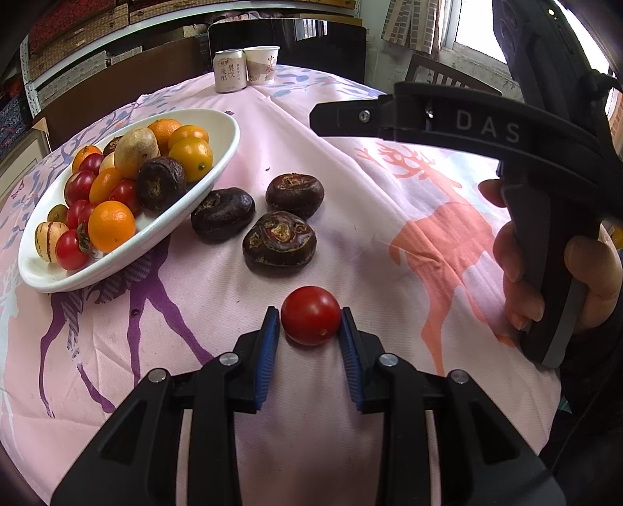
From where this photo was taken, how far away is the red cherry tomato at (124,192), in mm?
132 millimeters
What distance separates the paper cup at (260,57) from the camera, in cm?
33.4 centimeters
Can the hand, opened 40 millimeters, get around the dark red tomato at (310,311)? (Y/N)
Y
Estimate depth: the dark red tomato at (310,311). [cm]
10.6 centimeters
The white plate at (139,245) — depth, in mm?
105 millimeters
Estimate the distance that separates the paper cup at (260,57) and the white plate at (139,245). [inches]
17.3 inches
